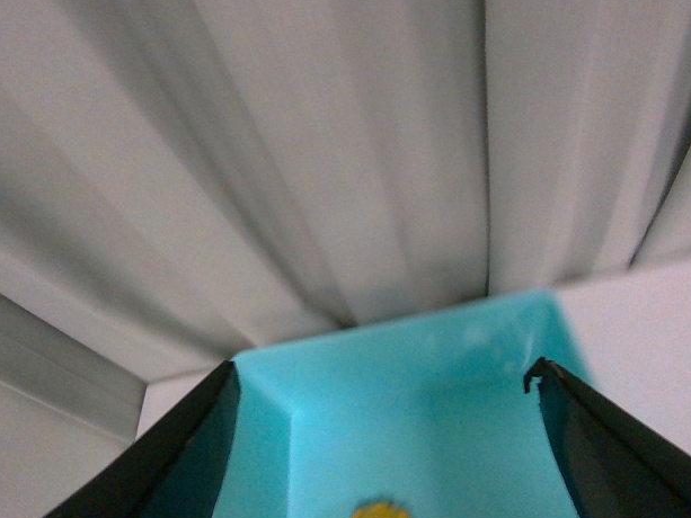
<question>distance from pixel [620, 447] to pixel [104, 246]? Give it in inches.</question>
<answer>12.4 in.</answer>
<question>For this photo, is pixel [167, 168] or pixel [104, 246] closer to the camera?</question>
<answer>Pixel [167, 168].</answer>
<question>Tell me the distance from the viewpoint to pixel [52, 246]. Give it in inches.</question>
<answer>11.9 in.</answer>
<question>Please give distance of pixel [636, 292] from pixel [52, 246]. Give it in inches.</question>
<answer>18.2 in.</answer>
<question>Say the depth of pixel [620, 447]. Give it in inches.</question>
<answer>2.9 in.</answer>
